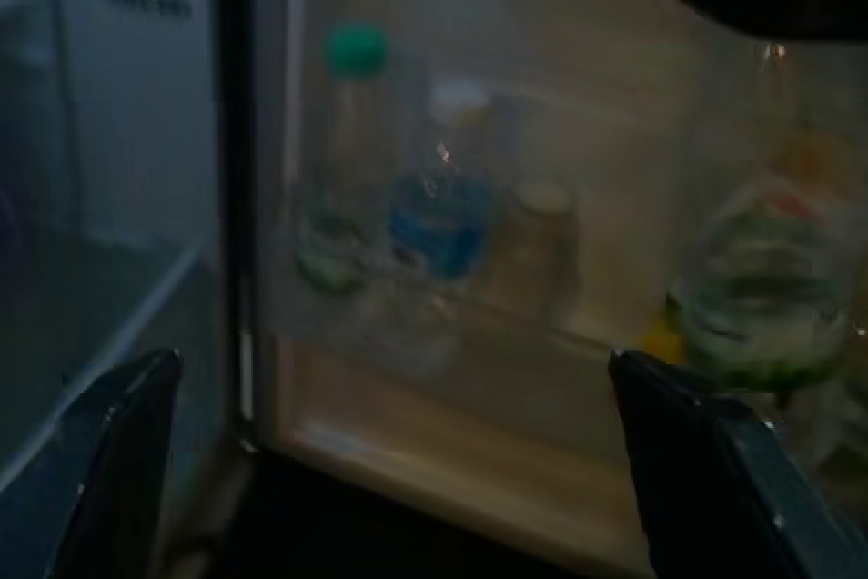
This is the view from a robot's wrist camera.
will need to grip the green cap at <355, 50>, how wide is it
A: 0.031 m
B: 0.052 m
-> A
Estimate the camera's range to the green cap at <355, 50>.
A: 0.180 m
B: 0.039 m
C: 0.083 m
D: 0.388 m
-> D
